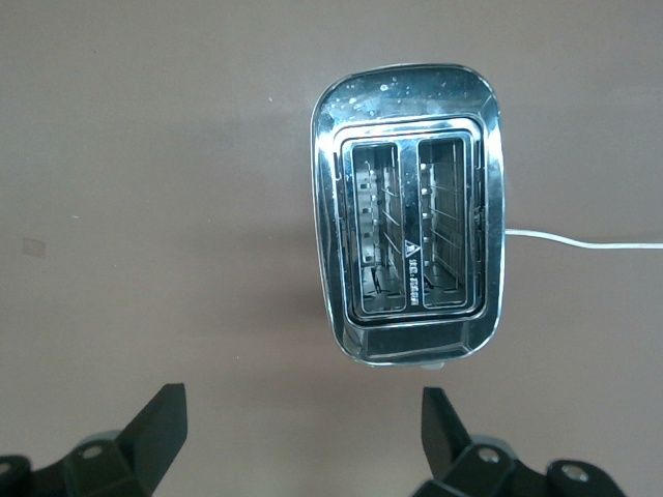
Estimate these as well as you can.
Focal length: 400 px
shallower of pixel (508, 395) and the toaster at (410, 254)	the toaster at (410, 254)
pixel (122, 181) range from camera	50.4 cm
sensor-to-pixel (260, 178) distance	50.2 cm
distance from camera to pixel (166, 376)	55.6 cm
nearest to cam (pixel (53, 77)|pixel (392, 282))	pixel (392, 282)
